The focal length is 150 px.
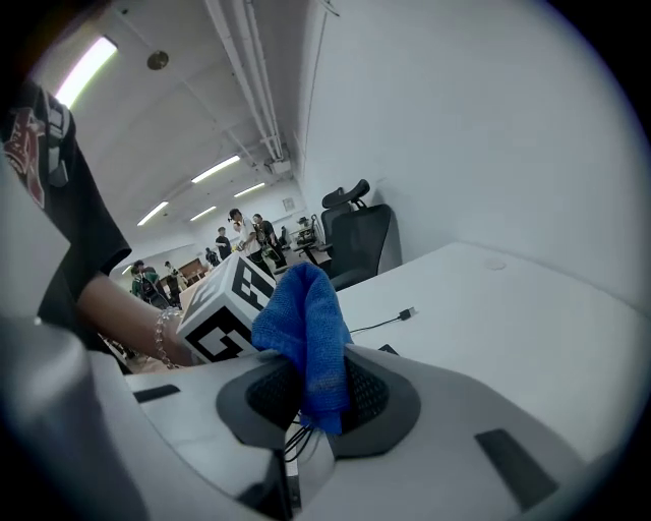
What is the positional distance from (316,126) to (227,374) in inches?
77.12

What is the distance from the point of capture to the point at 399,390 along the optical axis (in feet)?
0.162

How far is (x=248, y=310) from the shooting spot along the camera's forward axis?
0.102m

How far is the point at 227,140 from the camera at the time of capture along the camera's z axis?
7.853ft

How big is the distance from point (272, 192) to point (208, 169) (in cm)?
196.7

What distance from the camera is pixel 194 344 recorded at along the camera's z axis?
0.307 ft

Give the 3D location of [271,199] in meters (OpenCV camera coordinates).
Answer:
(-1.562, -2.033, 4.372)

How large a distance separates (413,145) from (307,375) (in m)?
0.742

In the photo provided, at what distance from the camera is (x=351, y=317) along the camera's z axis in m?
0.326

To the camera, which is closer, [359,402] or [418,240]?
[359,402]

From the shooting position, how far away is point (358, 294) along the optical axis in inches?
15.75

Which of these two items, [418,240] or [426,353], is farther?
[418,240]

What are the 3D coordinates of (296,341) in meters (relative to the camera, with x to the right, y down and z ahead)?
(-0.016, 0.047, 0.089)

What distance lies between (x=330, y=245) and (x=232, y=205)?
14.586 ft

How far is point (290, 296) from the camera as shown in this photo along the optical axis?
0.326 feet

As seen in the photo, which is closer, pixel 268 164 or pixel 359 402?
pixel 359 402

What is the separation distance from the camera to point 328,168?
1541 mm

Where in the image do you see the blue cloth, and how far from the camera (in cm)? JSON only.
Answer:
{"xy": [304, 320], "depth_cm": 9.8}
